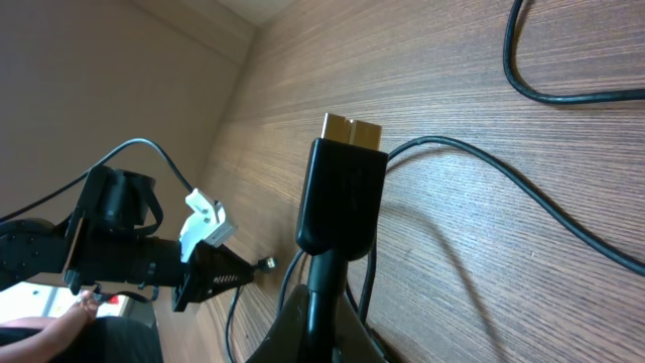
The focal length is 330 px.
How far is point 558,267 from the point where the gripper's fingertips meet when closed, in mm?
159

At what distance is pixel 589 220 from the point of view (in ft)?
0.577

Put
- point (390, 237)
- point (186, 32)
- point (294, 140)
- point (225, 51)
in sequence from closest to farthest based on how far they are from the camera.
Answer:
point (390, 237) → point (294, 140) → point (186, 32) → point (225, 51)

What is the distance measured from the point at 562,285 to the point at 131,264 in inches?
15.16

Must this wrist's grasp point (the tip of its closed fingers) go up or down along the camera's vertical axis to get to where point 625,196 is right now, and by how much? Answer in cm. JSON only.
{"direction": "up", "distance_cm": 2.7}

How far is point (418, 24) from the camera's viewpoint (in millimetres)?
343

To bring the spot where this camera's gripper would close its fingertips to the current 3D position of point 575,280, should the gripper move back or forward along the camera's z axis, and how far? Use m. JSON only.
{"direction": "forward", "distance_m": 0.077}

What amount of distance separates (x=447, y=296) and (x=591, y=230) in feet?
0.309

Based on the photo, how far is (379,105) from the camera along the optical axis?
1.159 ft

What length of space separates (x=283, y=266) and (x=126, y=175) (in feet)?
0.683

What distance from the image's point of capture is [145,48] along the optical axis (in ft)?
2.501

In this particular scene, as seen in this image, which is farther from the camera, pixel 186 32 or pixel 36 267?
pixel 186 32

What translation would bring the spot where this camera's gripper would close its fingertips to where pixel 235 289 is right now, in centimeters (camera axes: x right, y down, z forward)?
(-12.6, 13.0, 39.8)

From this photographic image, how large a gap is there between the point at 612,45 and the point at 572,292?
0.147 meters

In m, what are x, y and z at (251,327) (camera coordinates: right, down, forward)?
(-0.088, 0.190, 0.423)

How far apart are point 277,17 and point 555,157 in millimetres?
707

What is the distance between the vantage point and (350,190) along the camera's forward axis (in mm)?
79

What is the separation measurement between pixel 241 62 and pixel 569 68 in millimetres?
801

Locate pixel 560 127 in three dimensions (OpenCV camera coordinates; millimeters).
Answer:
(151, -33, 201)

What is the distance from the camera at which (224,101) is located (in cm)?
87.3

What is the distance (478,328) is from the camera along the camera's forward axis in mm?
203

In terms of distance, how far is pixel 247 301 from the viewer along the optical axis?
452 mm

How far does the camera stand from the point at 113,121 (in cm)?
75.3

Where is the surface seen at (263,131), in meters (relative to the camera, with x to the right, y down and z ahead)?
(-0.102, -0.091, 0.602)

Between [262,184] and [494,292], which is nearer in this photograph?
[494,292]

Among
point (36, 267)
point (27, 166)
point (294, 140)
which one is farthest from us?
point (27, 166)

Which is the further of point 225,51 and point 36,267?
point 225,51
